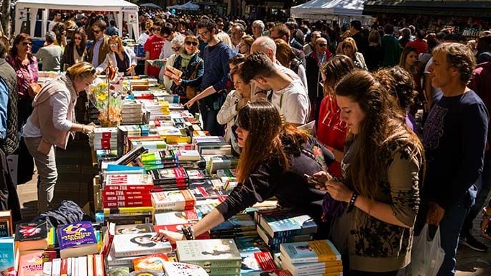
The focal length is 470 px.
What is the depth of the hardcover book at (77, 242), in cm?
282.8
